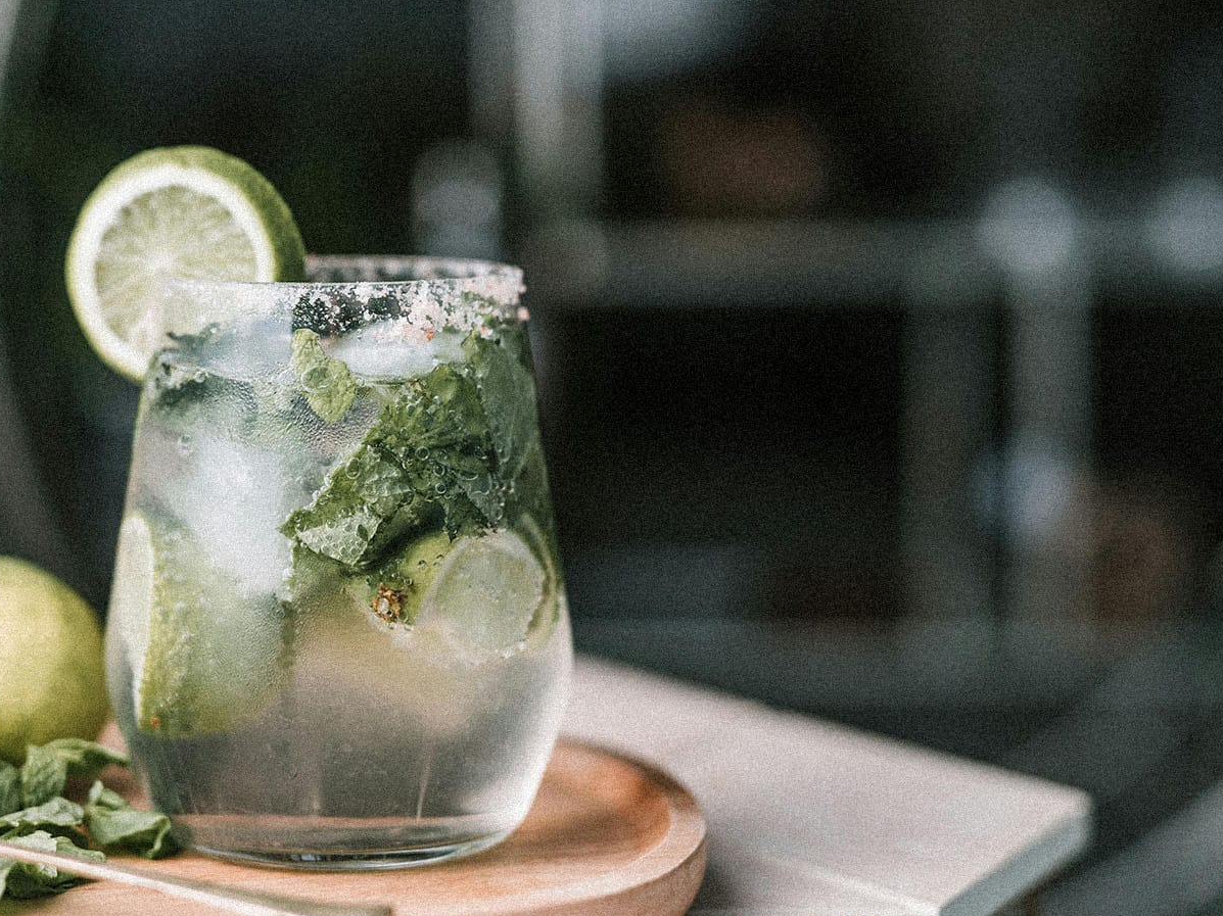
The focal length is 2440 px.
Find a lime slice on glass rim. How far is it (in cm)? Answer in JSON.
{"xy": [171, 244], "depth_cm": 47.5}
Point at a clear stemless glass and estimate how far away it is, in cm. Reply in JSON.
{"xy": [343, 566], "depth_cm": 43.4}
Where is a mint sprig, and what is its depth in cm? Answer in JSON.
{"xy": [12, 809], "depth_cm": 47.5}
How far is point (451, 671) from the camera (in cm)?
44.1
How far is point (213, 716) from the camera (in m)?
0.44
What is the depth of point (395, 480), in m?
0.43
